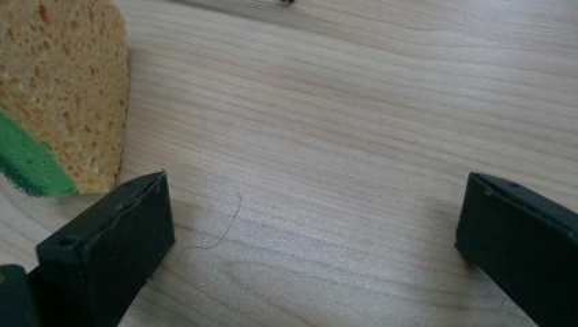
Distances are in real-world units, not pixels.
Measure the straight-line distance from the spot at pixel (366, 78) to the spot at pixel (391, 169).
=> 0.043 meters
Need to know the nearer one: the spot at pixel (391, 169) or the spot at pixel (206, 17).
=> The spot at pixel (391, 169)
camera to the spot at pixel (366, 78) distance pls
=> 0.126 meters
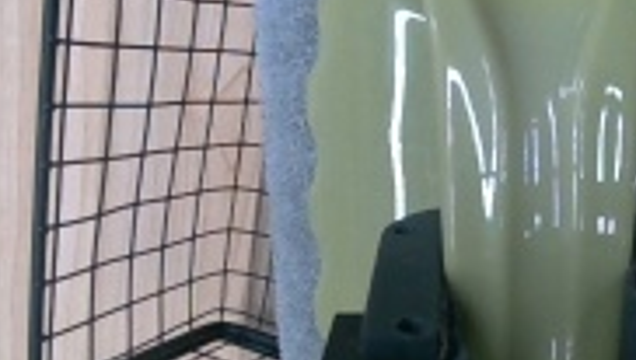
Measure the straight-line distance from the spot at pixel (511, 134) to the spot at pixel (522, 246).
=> 0.013 meters
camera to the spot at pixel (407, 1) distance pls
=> 0.094 meters
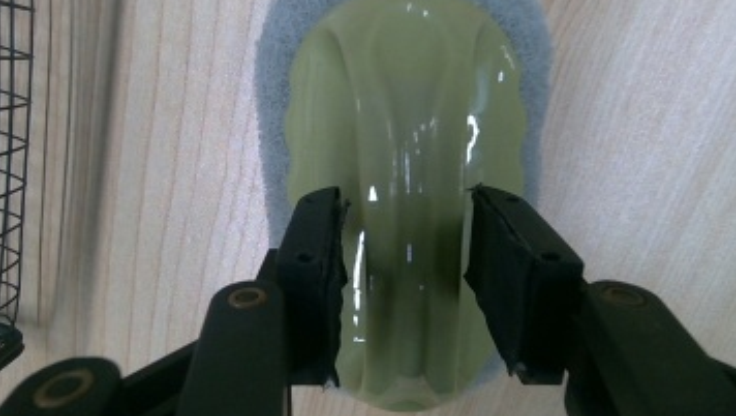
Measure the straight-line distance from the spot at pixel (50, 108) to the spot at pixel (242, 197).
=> 0.067 meters
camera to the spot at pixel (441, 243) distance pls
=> 0.093 meters
